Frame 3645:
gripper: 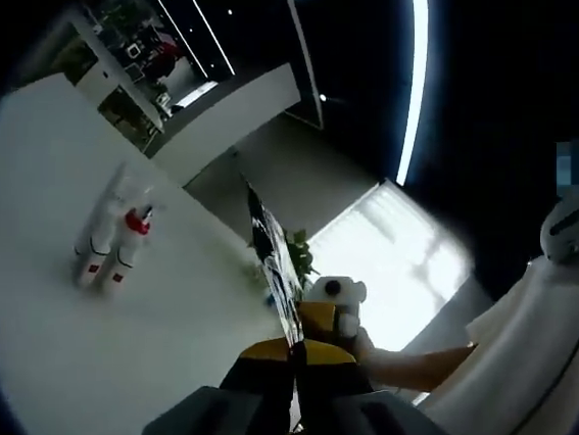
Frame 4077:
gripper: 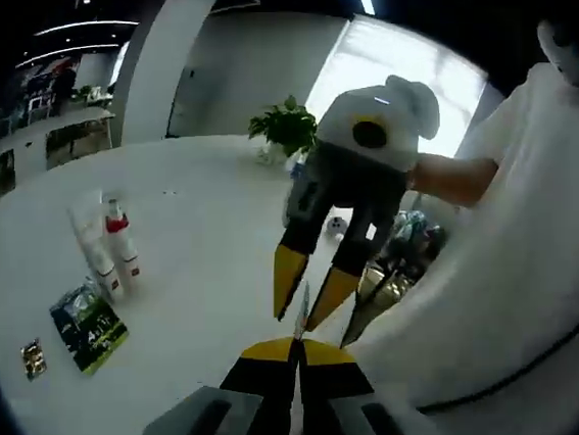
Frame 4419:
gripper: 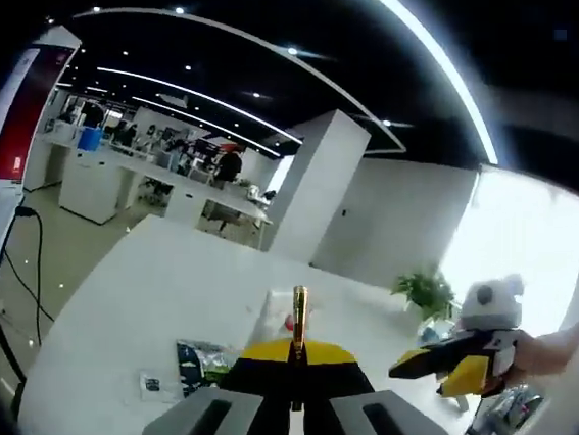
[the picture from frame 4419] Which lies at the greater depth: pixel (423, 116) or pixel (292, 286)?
pixel (423, 116)
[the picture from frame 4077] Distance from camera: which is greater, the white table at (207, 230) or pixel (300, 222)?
the white table at (207, 230)
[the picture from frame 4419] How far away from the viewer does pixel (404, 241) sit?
2.6 m
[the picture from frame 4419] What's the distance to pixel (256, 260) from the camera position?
1.0 m
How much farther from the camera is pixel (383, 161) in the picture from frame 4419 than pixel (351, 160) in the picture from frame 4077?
3.2 m
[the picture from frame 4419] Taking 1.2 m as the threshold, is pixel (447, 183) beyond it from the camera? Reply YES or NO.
YES
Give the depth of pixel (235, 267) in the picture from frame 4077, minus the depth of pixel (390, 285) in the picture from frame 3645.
-1.9 m
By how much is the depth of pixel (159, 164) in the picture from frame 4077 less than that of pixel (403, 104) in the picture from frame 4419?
1.4 m
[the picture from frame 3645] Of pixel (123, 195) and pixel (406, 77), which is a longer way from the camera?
pixel (406, 77)
